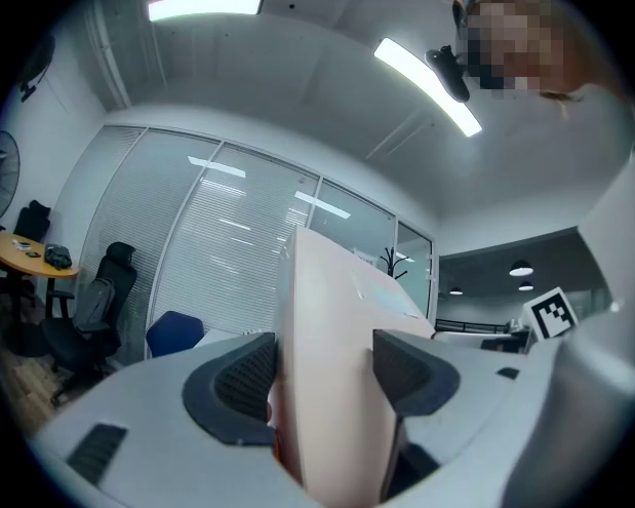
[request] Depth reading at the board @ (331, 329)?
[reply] From the lens, the board @ (331, 329) is about 0.1 metres away.
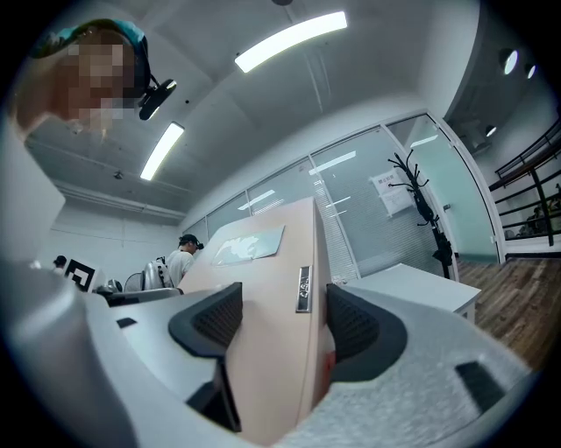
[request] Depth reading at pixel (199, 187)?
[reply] From the lens, pixel (199, 187) is about 2.6 metres away.
